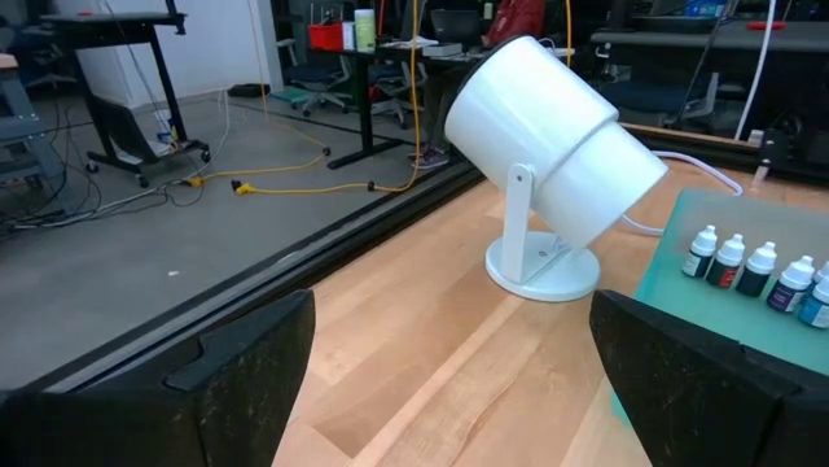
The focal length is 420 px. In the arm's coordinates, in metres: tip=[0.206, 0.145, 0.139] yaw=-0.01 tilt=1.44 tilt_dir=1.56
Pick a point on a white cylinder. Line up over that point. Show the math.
White cylinder: at (531, 118)
Going straight down, the gripper lands: below the image
Gap right in the image ≈ 0.070 m
Gap up in the image ≈ 0.219 m
Image right, in the arm's axes = (cos(yaw), sin(yaw)) = (cos(-0.01), sin(-0.01)) = (1.000, -0.010)
Image up, in the arm's axes = (-sin(yaw), cos(yaw)) = (0.010, 1.000)
Move = gap right × image right + gap up × image up = 0.070 × (1.000, -0.010) + 0.219 × (0.010, 1.000) = (0.072, 0.218) m
Goal = tip + move = (0.206, 0.145) + (0.072, 0.218) = (0.278, 0.363) m
Length of the move = √(0.072² + 0.218²) = 0.230 m
Lined up to begin with (within 0.02 m)? 0.230 ≥ 0.02, so no
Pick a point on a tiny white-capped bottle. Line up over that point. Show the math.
Tiny white-capped bottle: at (697, 260)
Going straight down, the gripper lands: below the image
Gap right in the image ≈ 0.247 m
Gap up in the image ≈ 0.243 m
Image right, in the arm's axes = (cos(yaw), sin(yaw)) = (cos(-0.01), sin(-0.01)) = (1.000, -0.010)
Image up, in the arm's axes = (-sin(yaw), cos(yaw)) = (0.010, 1.000)
Move = gap right × image right + gap up × image up = 0.247 × (1.000, -0.010) + 0.243 × (0.010, 1.000) = (0.249, 0.241) m
Goal = tip + move = (0.206, 0.145) + (0.249, 0.241) = (0.455, 0.386) m
Length of the move = √(0.249² + 0.241²) = 0.347 m
Lined up to begin with (within 0.02 m)? 0.347 ≥ 0.02, so no
